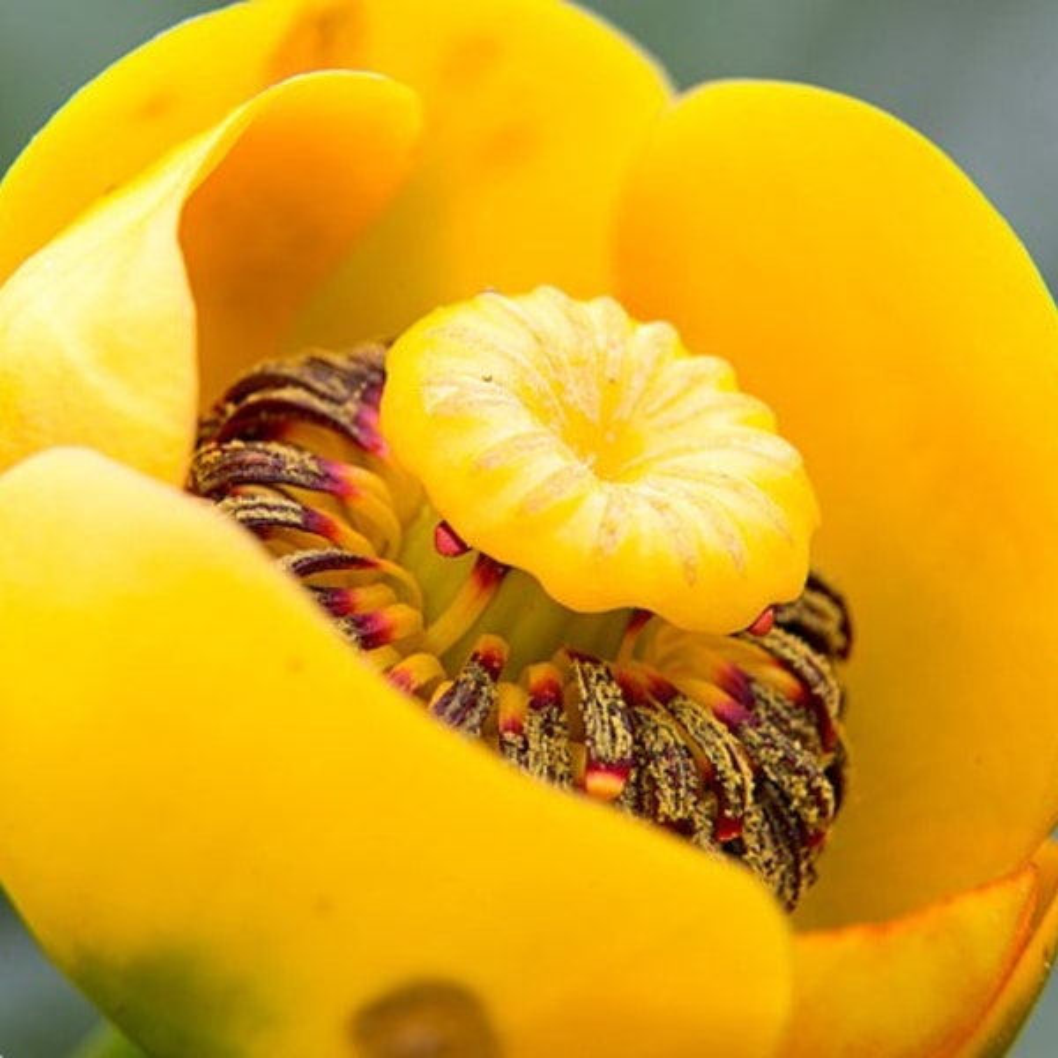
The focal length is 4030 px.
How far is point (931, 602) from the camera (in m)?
0.13
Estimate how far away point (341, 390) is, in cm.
13.1
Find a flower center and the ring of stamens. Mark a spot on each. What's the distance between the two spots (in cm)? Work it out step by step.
Flower center: at (565, 559), depth ≈ 11.9 cm
Ring of stamens: at (554, 704), depth ≈ 12.2 cm
Difference in the image plane ≈ 0.4 cm
Depth difference = 12.2 - 11.9 = 0.3 cm
Straight-line distance = √(difference in the image plane² + depth difference²) = √(0.4² + 0.3²) = 0.5 cm
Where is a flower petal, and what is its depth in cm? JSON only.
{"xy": [908, 976], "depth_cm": 11.2}
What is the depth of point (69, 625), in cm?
10.5
